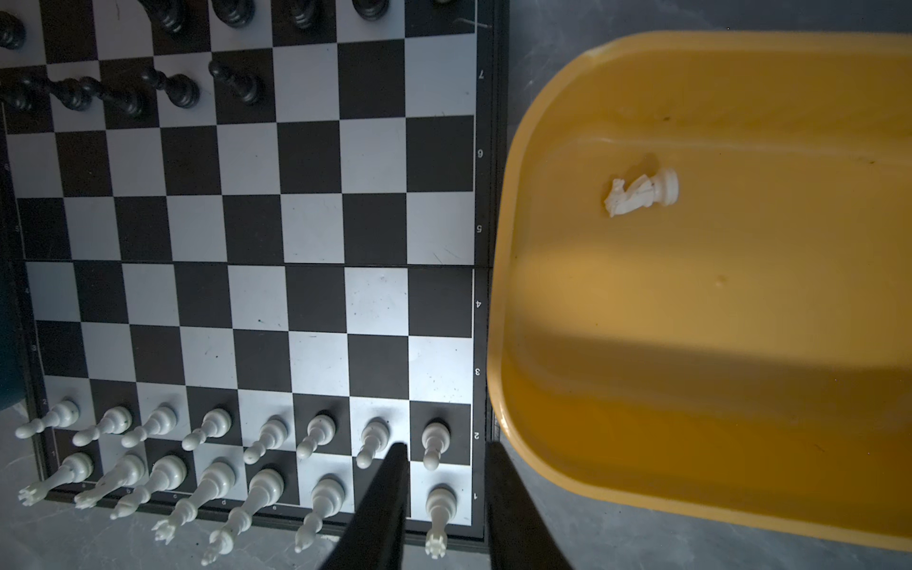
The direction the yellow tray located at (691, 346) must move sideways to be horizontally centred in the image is left.
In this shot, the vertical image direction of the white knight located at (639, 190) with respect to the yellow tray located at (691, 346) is up.
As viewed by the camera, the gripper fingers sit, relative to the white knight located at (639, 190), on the left.
